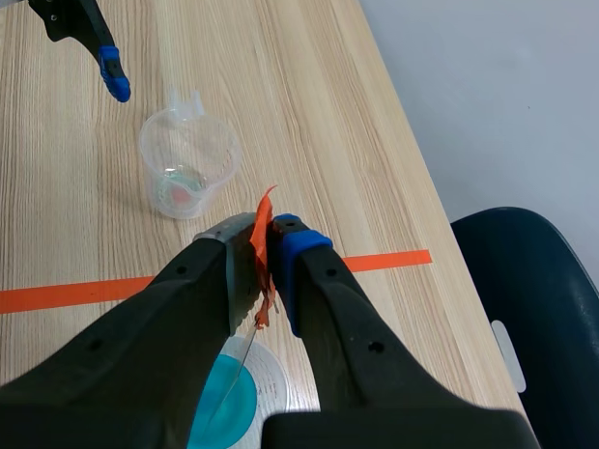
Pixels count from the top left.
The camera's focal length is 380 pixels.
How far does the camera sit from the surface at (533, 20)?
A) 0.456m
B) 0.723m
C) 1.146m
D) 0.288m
B)
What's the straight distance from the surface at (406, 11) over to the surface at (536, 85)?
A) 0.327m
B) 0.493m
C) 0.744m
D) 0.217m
A)
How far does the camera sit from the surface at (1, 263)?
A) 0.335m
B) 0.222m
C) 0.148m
A)
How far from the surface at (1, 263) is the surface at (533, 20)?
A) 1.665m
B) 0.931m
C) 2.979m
B)
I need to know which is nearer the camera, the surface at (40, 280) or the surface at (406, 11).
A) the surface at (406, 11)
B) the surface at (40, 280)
B)
